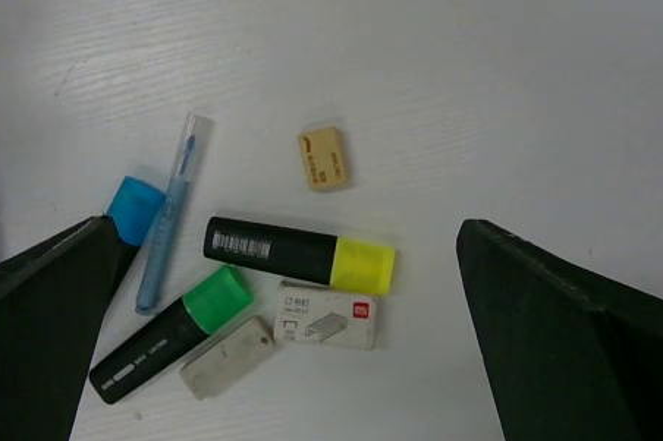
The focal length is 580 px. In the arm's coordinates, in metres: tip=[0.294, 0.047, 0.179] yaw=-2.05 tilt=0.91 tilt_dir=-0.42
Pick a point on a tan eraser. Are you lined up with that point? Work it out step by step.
Tan eraser: at (323, 156)
Spot straight below the gripper: (315, 202)
Error right in the image ≈ 0.005 m
Error up in the image ≈ 0.026 m
Image right, in the arm's axes = (cos(yaw), sin(yaw)) = (cos(-2.05), sin(-2.05)) = (-0.461, -0.887)
Image up, in the arm's axes = (-sin(yaw), cos(yaw)) = (0.887, -0.461)
Move = error right × image right + error up × image up = 0.005 × (-0.461, -0.887) + 0.026 × (0.887, -0.461) = (0.021, -0.016) m
New position = tip + move = (0.294, 0.047) + (0.021, -0.016) = (0.315, 0.031) m
Distance to move = √(0.021² + (-0.016)²) = 0.026 m
Lined up (within 0.02 m)? 0.026 ≥ 0.02, so no
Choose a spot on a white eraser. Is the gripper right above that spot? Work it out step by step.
White eraser: at (313, 314)
Spot straight below the gripper: (315, 202)
Error right in the image ≈ -0.002 m
Error up in the image ≈ -0.060 m
Image right, in the arm's axes = (cos(yaw), sin(yaw)) = (cos(-2.05), sin(-2.05)) = (-0.461, -0.887)
Image up, in the arm's axes = (-sin(yaw), cos(yaw)) = (0.887, -0.461)
Move = error right × image right + error up × image up = -0.002 × (-0.461, -0.887) + (-0.060) × (0.887, -0.461) = (-0.052, 0.029) m
New position = tip + move = (0.294, 0.047) + (-0.052, 0.029) = (0.242, 0.076) m
Distance to move = √((-0.052)² + 0.029²) = 0.060 m
Lined up (within 0.02 m)? 0.060 ≥ 0.02, so no
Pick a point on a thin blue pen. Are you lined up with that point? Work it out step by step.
Thin blue pen: at (195, 131)
Spot straight below the gripper: (315, 202)
Error right in the image ≈ -0.069 m
Error up in the image ≈ 0.042 m
Image right, in the arm's axes = (cos(yaw), sin(yaw)) = (cos(-2.05), sin(-2.05)) = (-0.461, -0.887)
Image up, in the arm's axes = (-sin(yaw), cos(yaw)) = (0.887, -0.461)
Move = error right × image right + error up × image up = -0.069 × (-0.461, -0.887) + 0.042 × (0.887, -0.461) = (0.069, 0.042) m
New position = tip + move = (0.294, 0.047) + (0.069, 0.042) = (0.363, 0.089) m
Distance to move = √(0.069² + 0.042²) = 0.081 m
Lined up (within 0.02 m)? 0.081 ≥ 0.02, so no
